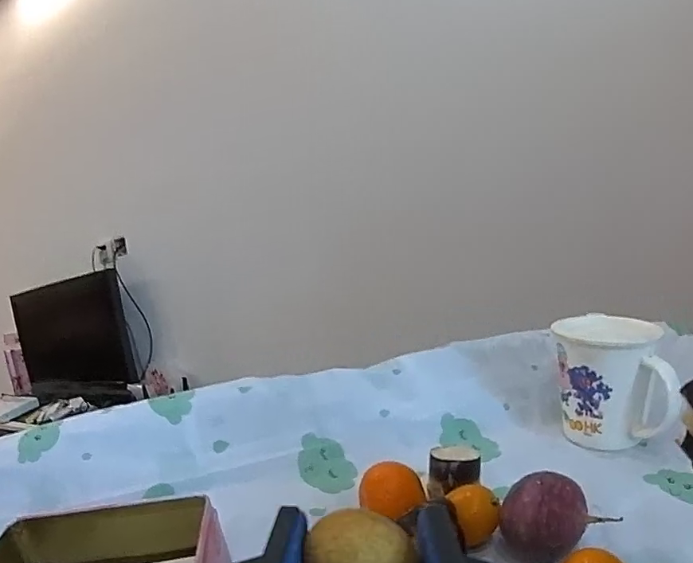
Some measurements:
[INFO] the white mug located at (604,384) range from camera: 0.330 m
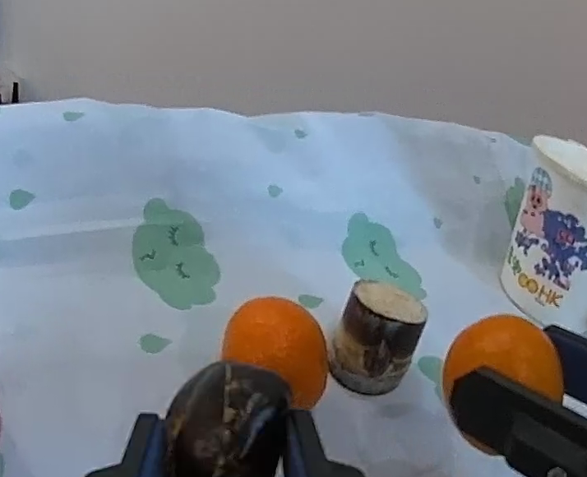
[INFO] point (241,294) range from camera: 0.250 m
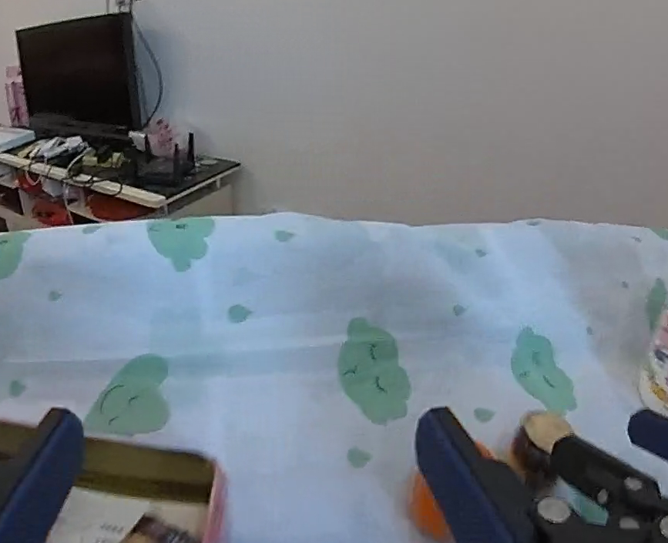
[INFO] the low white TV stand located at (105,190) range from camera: 1.315 m
